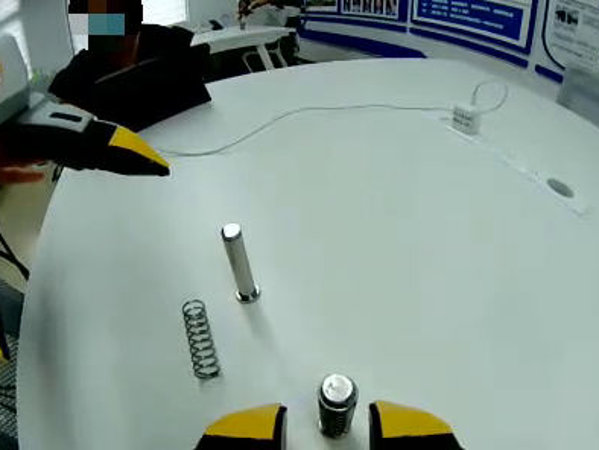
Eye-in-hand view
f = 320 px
What distance separates the spot at pixel x=84, y=316 from the camera (cm)? No need to be exact. Write numbers in words. -> twenty centimetres
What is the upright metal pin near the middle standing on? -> A white table
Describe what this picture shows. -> A gripper with yellow-tipped jaws is over a white table holding a few small metal parts, with another yellow-tipped gripper at the left and blue and white wall panels in the background.
Where along the depth axis is the spot at pixel x=275, y=52, counting from the camera (cm)? No need to be exact. Write numbers in words. -> two hundred twenty-three centimetres
What's the distance to the spot at pixel x=429, y=50 from the camera position (cm)? No need to be exact. Write numbers in words. -> two hundred thirty-two centimetres
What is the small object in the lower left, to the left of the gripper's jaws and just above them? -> A metal coil spring
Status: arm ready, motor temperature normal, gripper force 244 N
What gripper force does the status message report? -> The reported gripper force is 244 N.
What's the range from the camera to the fitted spring @ x=336, y=411 (cm)? No need to be exact. Write numbers in words. -> ten centimetres
